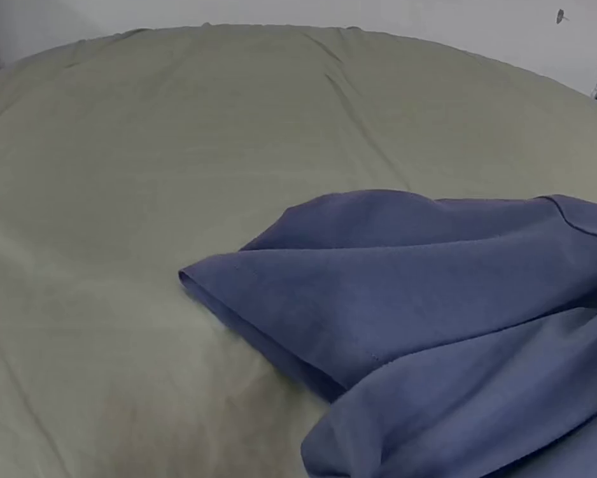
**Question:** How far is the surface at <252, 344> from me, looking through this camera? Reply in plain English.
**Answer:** 0.133 metres.

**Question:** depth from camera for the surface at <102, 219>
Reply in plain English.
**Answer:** Depth: 0.191 metres.

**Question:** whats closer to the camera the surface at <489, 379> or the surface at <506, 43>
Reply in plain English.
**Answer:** The surface at <489, 379>, I think.

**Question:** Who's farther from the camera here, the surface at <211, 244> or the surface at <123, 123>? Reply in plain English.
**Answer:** The surface at <123, 123> is farther.

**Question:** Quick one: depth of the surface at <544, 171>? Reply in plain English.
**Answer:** About 0.266 metres from the camera.

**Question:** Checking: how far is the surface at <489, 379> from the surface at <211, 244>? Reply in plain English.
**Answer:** They're about 0.136 metres apart.

